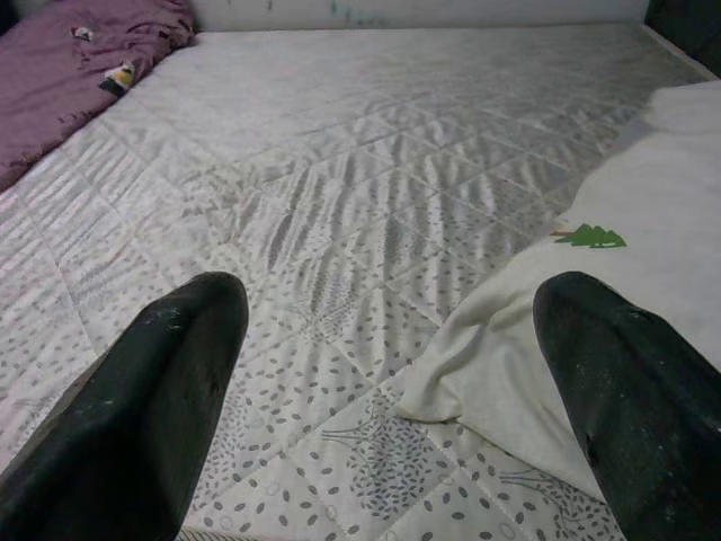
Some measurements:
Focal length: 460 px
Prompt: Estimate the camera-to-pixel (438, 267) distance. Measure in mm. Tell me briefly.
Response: 541 millimeters from the camera.

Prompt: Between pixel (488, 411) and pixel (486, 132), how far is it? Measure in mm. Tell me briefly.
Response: Estimated: 569 millimeters.

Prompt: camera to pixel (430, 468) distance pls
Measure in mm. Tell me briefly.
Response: That's 367 millimeters.

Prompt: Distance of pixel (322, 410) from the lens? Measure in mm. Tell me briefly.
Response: Around 408 millimeters.

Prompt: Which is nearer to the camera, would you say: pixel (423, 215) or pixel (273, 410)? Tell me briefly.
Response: Pixel (273, 410), it seems.

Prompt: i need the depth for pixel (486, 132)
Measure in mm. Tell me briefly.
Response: That's 802 millimeters.

